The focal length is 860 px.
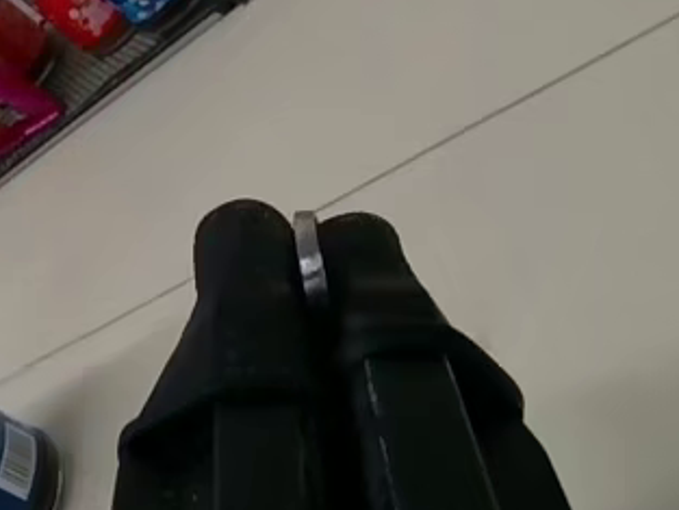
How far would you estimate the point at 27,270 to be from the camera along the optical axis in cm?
39.7

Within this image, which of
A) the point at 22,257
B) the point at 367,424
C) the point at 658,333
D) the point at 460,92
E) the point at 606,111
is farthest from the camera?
the point at 22,257

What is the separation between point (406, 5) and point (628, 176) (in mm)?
135

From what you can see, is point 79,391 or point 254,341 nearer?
point 254,341

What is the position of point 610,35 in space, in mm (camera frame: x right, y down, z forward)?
(74, -60, 242)

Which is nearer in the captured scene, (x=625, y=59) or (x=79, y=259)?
(x=625, y=59)

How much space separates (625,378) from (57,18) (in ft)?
1.283

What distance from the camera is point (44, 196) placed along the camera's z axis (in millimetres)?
434

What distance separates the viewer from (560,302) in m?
0.203

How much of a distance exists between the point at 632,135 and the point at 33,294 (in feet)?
0.874

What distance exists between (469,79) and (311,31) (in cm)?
10.5

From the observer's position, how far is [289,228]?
9.6 centimetres

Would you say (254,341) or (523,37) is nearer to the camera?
(254,341)

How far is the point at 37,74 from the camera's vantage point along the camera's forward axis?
0.534 m

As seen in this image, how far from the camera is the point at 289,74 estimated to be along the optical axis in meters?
0.341

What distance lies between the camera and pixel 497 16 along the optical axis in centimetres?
27.8

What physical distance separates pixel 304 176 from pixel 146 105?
0.516ft

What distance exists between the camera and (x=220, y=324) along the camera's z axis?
0.074m

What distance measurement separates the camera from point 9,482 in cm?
26.2

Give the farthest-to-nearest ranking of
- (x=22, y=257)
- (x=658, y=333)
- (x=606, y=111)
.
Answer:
(x=22, y=257) → (x=606, y=111) → (x=658, y=333)

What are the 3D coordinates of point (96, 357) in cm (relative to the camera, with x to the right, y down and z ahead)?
(-9.0, 3.8, 31.1)

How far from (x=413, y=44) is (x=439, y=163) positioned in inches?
2.55

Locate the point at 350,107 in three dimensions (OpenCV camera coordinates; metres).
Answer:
(0.004, -0.052, 0.301)
